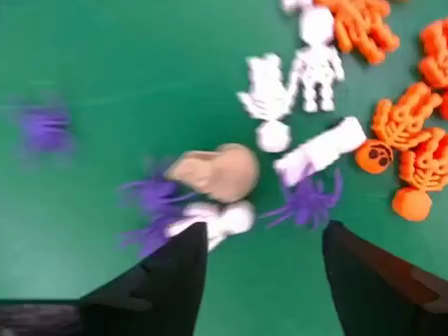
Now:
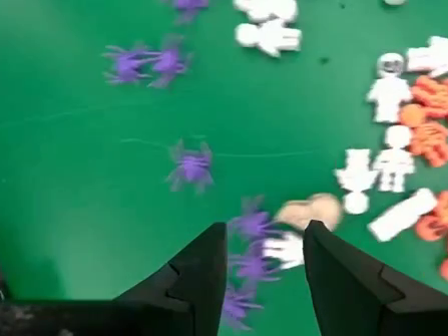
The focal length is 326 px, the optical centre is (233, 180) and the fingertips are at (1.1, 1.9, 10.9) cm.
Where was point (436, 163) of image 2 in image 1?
[373, 58]
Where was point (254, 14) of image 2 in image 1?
out of view
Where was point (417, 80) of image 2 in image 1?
out of view
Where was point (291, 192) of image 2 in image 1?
[187, 140]
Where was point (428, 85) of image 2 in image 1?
out of view
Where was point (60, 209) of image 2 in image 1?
out of view
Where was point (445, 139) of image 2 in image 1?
[381, 18]
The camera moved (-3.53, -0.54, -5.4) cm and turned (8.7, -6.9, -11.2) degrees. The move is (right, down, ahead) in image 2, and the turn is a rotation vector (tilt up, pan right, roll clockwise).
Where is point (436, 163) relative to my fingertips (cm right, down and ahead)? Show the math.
Match in image 1: (373, 58)
Lens distortion: small
With the camera's turn undone = (373, 58) rotated by (-8.7, 6.9, 11.2) degrees = (433, 139)
Parallax in y = 139 - 163 = -24 px
Pixels from centre = 139 - 180 = -41 px
Depth = (focal length × move down - pixels from centre × move ahead) / parallax = (326 × (-0.54) - (-41) × (-5.4)) / (-24) = (-176.04 - 221.4) / (-24) = -397.44 / (-24) = 16.6 cm
Right of the camera = (x - centre x) × depth / focal length = (436 - 233) × 16.6 / 326 = 10.3 cm
Down from the camera = (y - centre y) × depth / focal length = (163 - 180) × 16.6 / 326 = -0.9 cm
From the fingertips = (right, down, depth) - fingertips = (10.3, -0.9, 16.6) - (1.1, 1.9, 10.9) = (9.2, -2.8, 5.7) cm
Between the fingers? no
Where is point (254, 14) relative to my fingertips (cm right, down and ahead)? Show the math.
Match in image 1: out of view, so can't triangulate
Depth ≈ 18.6 cm
Right of the camera = (x - centre x) × depth / focal length = (254 - 233) × 18.6 / 326 = 1.2 cm
Down from the camera = (y - centre y) × depth / focal length = (14 - 180) × 18.6 / 326 = -9.5 cm
From the fingertips = (right, down, depth) - fingertips = (1.2, -9.5, 18.6) - (1.1, 1.9, 10.9) = (0.1, -11.4, 7.7) cm
Between the fingers? no
